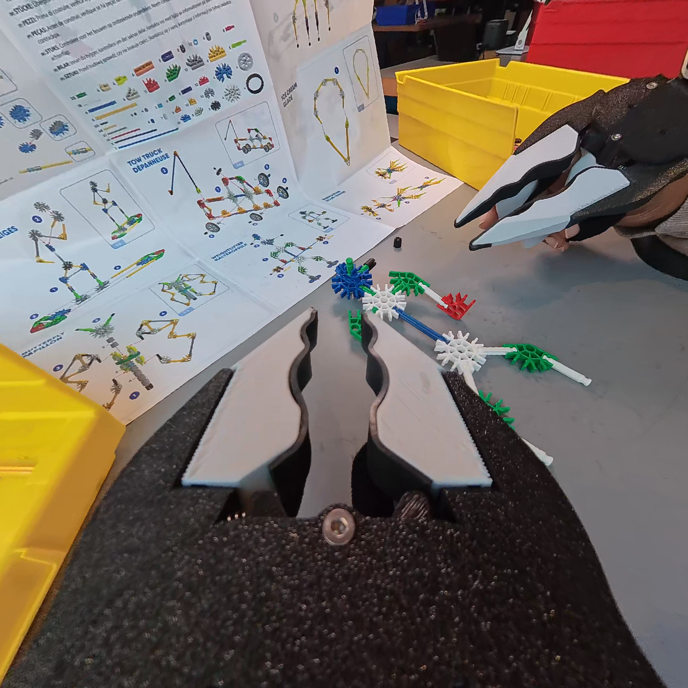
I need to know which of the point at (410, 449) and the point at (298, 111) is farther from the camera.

Farther: the point at (298, 111)

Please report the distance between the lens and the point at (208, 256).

33.7 centimetres or so.

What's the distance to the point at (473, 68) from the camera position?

Depth: 51.8 centimetres.

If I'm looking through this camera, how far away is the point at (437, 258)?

Somewhere near 31.7 centimetres.

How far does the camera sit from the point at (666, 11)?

47.1 centimetres.

